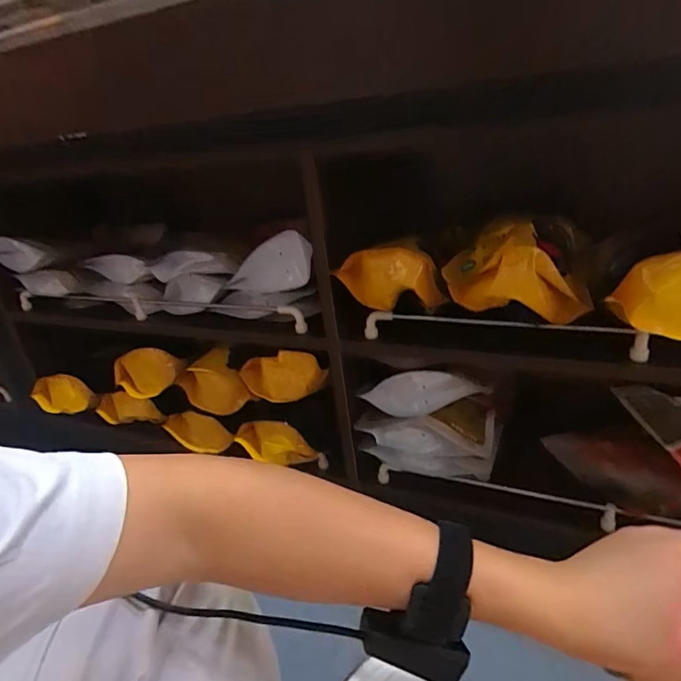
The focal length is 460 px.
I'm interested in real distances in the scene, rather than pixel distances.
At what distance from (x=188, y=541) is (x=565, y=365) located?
1.141ft

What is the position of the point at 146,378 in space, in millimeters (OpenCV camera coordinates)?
(-285, 56, 674)

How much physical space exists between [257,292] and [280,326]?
5.1cm

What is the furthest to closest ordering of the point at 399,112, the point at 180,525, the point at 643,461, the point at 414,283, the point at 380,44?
the point at 643,461 > the point at 380,44 > the point at 414,283 > the point at 399,112 > the point at 180,525

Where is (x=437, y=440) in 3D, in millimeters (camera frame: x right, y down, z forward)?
(114, 118, 541)

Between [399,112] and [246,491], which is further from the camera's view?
[399,112]

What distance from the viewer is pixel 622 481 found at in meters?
0.54

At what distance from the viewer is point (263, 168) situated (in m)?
0.51

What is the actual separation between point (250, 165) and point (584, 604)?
1.599 ft

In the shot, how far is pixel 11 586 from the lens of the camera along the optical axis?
20.6 cm

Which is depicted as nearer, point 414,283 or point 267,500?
point 267,500

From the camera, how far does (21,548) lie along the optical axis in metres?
0.21

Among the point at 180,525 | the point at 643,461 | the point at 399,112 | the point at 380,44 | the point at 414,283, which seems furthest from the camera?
the point at 643,461

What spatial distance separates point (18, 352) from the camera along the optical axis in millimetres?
832

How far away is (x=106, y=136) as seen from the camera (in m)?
0.50

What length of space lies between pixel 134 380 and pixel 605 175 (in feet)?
2.31

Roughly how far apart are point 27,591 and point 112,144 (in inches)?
18.05

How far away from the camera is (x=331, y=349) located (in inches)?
20.96

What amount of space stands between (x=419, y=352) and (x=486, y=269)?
136mm

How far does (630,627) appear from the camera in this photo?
0.834 ft

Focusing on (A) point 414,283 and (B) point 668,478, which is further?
(B) point 668,478

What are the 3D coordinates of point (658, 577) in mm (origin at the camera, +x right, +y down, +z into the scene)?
(183, 136, 262)

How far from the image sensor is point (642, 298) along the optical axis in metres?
0.34
